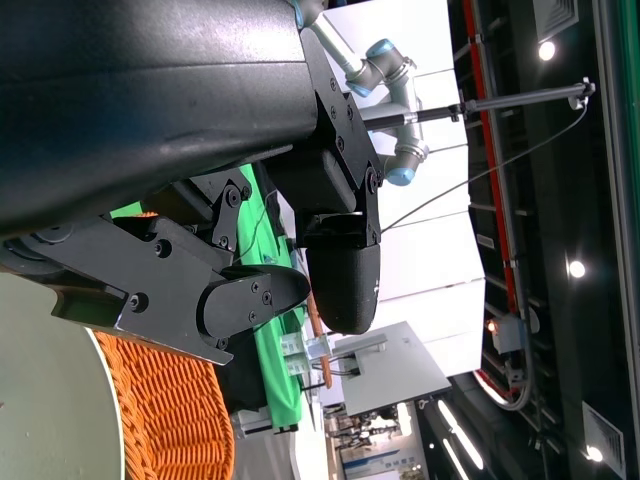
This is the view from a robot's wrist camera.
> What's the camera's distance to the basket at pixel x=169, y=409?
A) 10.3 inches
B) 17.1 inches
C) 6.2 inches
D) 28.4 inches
B) 17.1 inches
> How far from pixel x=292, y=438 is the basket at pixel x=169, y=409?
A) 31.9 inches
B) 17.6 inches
A) 31.9 inches
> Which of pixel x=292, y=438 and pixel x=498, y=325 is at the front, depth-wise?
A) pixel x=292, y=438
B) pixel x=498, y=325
A) pixel x=292, y=438
